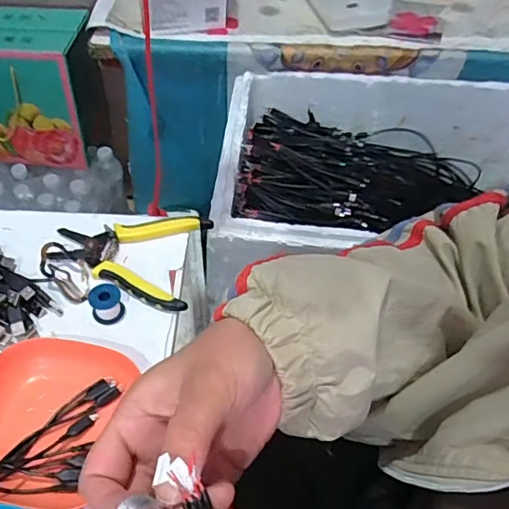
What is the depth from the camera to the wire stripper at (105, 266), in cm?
54.6
